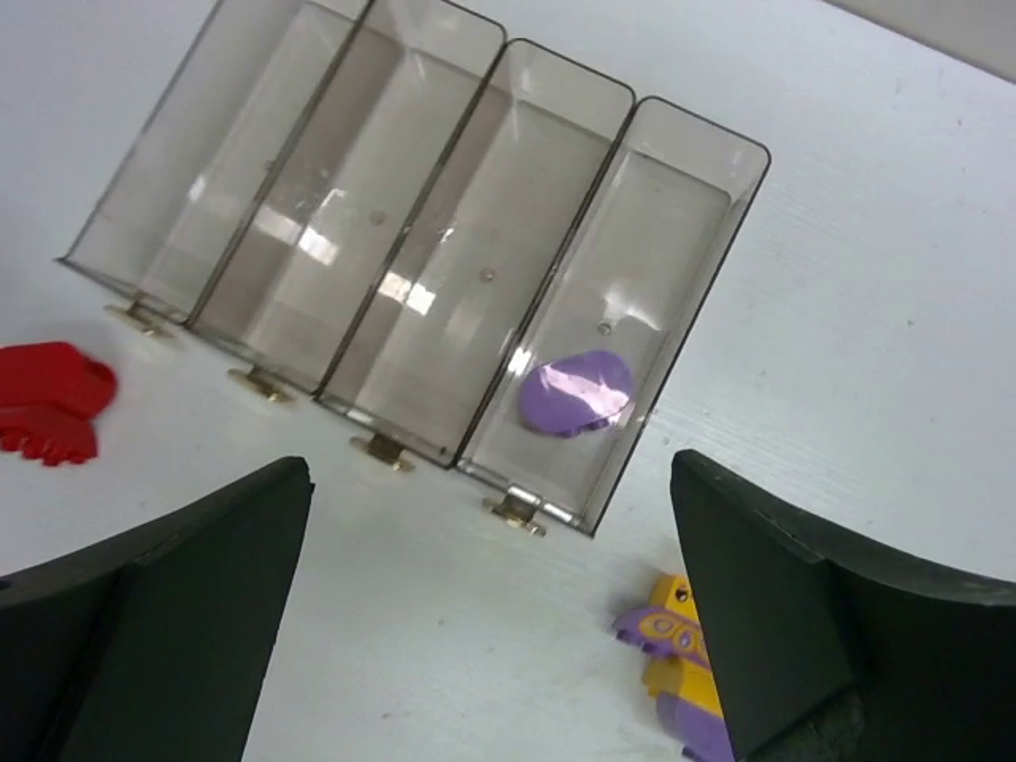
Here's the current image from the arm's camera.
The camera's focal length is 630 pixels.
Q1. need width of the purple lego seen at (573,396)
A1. It's about 4.1 centimeters across.

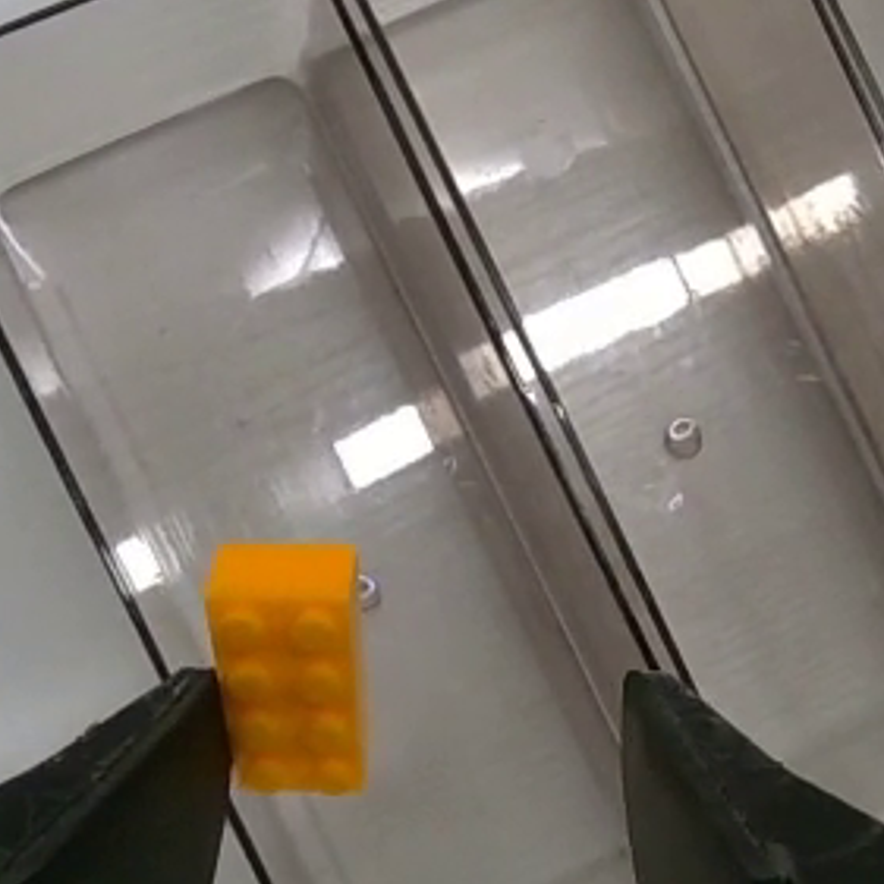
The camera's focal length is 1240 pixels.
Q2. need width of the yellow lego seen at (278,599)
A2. It's about 1.7 centimeters across.

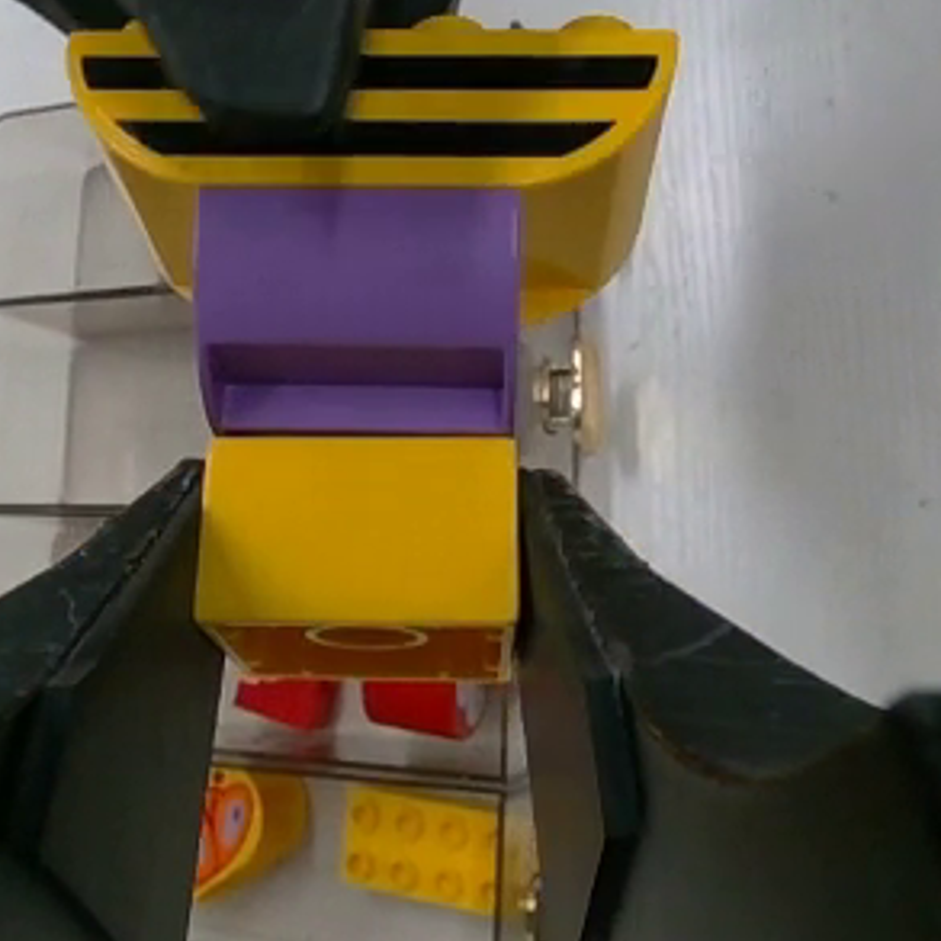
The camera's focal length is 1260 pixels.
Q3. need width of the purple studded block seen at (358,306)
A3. It's about 3.1 centimeters across.

